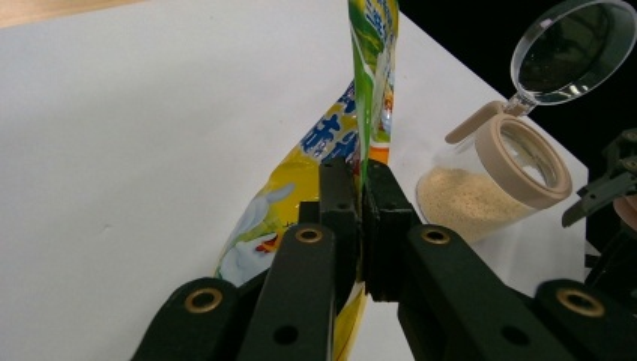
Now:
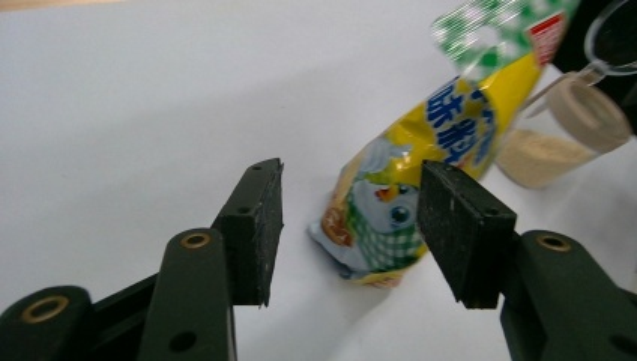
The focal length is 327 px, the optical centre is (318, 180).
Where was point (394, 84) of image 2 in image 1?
[288, 137]
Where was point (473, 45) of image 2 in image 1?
moved
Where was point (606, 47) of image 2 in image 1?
[532, 72]
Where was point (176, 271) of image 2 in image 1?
on the gripper
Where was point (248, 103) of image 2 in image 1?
[37, 232]
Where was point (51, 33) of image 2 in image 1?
out of view
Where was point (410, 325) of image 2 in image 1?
out of view
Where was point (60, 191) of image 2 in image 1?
out of view
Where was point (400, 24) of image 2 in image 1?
[292, 45]
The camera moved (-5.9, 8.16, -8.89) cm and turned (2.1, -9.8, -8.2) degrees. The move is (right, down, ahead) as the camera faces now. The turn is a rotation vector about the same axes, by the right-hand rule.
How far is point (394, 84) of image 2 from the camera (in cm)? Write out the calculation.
Match in image 1: (288, 137)
Lens distortion: small
Corrected for the turn = (288, 137) rotated by (-2.1, 9.8, 8.2) degrees = (349, 149)
Parallax in y = 149 - 84 = 65 px
Pixels from centre = 149 - 180 = -31 px
Depth = (focal length * move down - pixels from centre * move ahead) / parallax = (327 * 8.16 - (-31) * (-8.89)) / 65 = (2668.32 - 275.59) / 65 = 2392.73 / 65 = 36.8 cm
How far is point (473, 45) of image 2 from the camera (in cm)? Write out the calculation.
Match in image 1: it moved, so can't triangulate
Depth by eye ~ 15.2 cm
